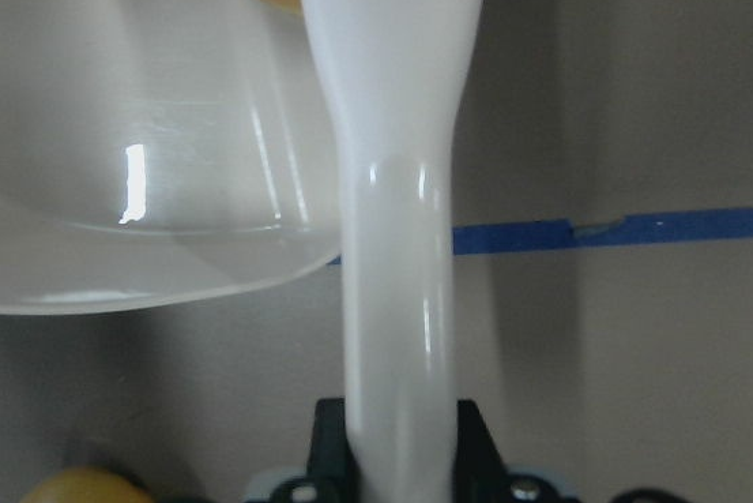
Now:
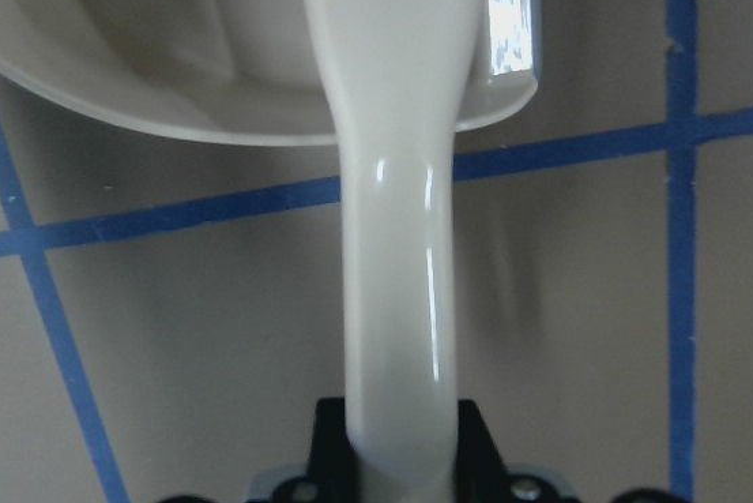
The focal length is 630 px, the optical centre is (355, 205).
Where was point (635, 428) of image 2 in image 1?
out of view
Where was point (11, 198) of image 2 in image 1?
out of view
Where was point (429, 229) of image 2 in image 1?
moved
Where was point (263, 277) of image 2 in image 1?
out of view
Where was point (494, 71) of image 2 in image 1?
out of view
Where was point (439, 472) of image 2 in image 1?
moved
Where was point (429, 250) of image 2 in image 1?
moved
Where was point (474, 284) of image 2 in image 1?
out of view
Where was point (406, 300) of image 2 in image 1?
moved
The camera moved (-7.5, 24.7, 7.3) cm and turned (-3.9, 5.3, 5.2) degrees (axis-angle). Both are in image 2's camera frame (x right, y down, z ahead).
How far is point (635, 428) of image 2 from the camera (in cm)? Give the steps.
Match in image 1: out of view, so can't triangulate
Estimated depth ~ 25.5 cm
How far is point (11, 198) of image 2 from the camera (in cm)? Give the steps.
Match in image 1: out of view, so can't triangulate
Estimated depth ~ 23.3 cm
